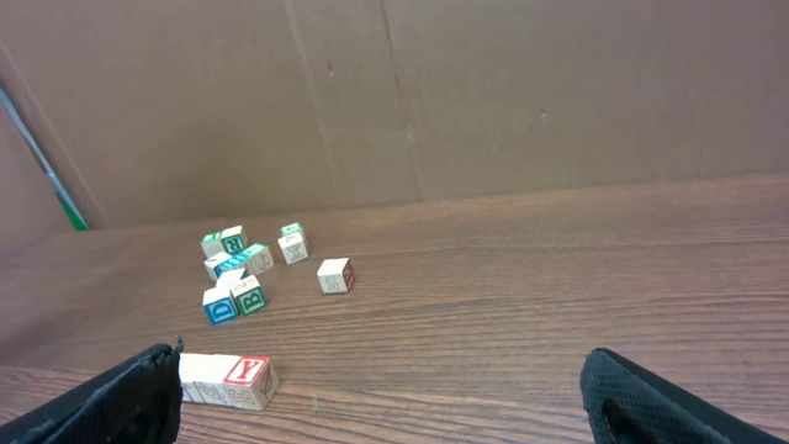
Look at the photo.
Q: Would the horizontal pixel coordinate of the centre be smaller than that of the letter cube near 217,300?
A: no
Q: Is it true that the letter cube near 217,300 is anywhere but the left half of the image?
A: no
